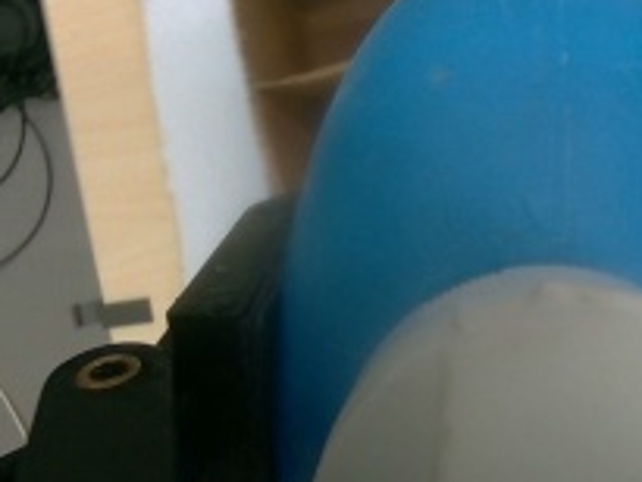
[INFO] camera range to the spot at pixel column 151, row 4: 55.5 cm.
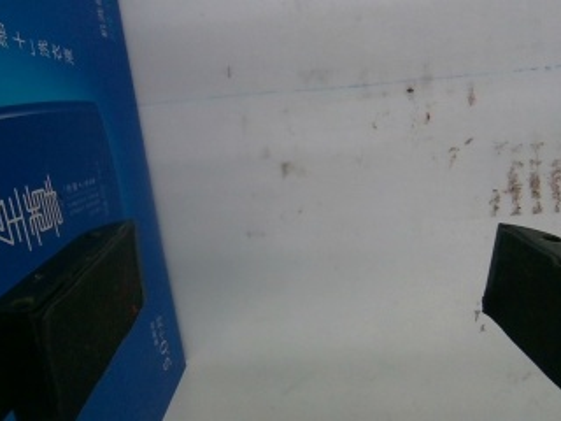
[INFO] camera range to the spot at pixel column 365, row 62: 19.6 cm.
